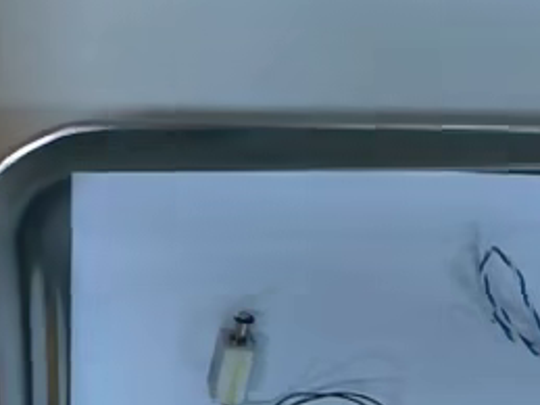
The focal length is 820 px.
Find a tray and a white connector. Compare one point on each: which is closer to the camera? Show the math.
Tray: pixel (15, 247), depth ≈ 22.1 cm
White connector: pixel (232, 366), depth ≈ 24.9 cm
Comparison: 22.1 < 24.9
Closer to the camera: tray
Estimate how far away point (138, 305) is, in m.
0.246
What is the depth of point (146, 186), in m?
0.234
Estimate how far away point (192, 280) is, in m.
0.247
